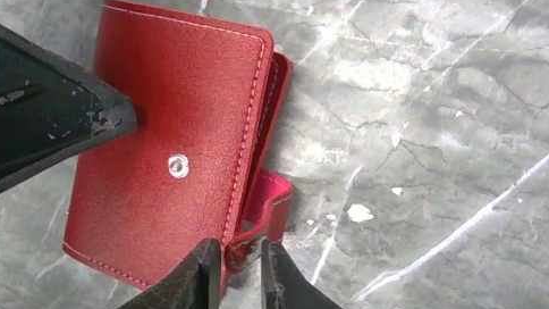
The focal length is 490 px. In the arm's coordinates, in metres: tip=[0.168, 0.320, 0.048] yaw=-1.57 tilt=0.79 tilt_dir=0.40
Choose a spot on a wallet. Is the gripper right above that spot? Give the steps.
Wallet: pixel (175, 188)
Going straight down, the gripper lands at: (278, 229)
Offset right in the image ≈ -0.033 m
Offset up in the image ≈ 0.016 m
Image right, in the arm's axes = (cos(yaw), sin(yaw)) = (cos(-1.57), sin(-1.57)) = (0.001, -1.000)
Image up, in the arm's axes = (-sin(yaw), cos(yaw)) = (1.000, 0.001)
Move = offset right × image right + offset up × image up = -0.033 × (0.001, -1.000) + 0.016 × (1.000, 0.001) = (0.016, 0.033) m
Target = tip + move = (0.168, 0.320) + (0.016, 0.033) = (0.184, 0.353) m
Distance to move = √(0.016² + 0.033²) = 0.037 m
Lined up (within 0.02 m)? 0.037 ≥ 0.02, so no
